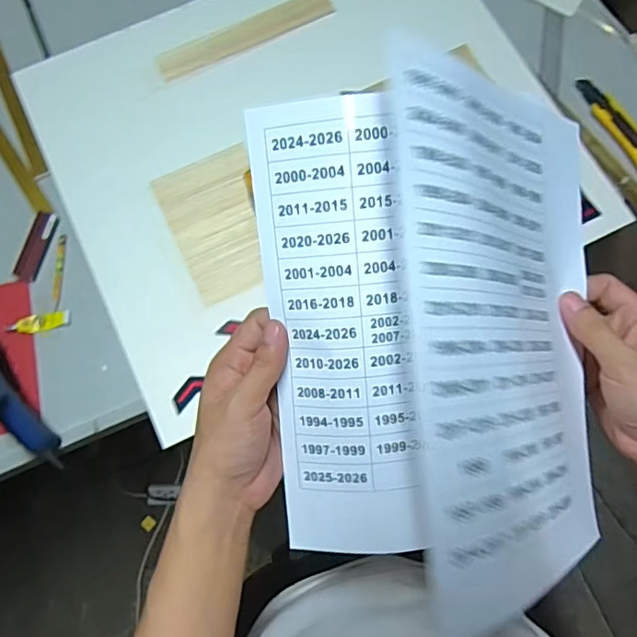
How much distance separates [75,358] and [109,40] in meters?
0.476

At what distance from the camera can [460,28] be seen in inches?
32.97

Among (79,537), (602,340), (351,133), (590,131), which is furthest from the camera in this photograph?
(79,537)

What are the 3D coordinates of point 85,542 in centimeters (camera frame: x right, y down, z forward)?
(-54.6, 52.5, 129.5)

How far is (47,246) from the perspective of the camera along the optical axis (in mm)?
734

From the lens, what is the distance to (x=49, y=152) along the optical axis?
0.772 metres

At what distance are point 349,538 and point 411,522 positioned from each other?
0.045 metres

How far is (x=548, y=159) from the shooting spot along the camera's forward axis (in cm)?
39.2

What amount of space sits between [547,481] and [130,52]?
79.4 centimetres

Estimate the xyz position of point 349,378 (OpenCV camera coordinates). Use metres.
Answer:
(0.020, 0.039, 0.364)

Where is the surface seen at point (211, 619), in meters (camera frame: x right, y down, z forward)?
(-0.066, 0.187, 0.344)

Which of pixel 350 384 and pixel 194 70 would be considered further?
pixel 194 70

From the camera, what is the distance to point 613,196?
0.748 m

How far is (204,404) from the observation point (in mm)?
363

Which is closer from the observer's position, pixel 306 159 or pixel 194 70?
pixel 306 159

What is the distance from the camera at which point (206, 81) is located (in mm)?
807

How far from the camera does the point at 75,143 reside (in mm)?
774

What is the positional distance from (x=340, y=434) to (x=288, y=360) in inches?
2.34

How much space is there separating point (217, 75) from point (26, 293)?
40.2 centimetres

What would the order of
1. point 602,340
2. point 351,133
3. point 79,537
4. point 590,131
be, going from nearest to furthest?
point 351,133, point 602,340, point 590,131, point 79,537

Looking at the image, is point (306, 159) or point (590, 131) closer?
point (306, 159)

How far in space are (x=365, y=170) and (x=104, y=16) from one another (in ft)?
2.379

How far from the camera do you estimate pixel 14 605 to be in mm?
1241
